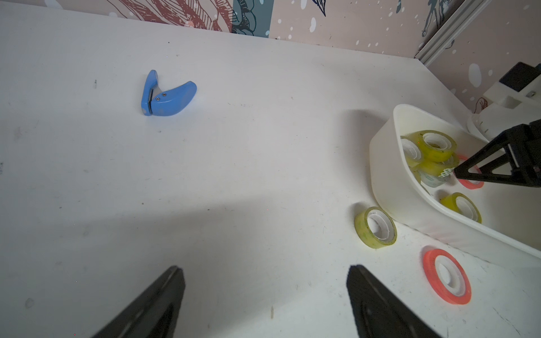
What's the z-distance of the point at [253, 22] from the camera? 41.6 centimetres
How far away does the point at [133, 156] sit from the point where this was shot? 19.7 centimetres
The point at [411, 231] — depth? 24.8 centimetres
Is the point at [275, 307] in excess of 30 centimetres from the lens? no
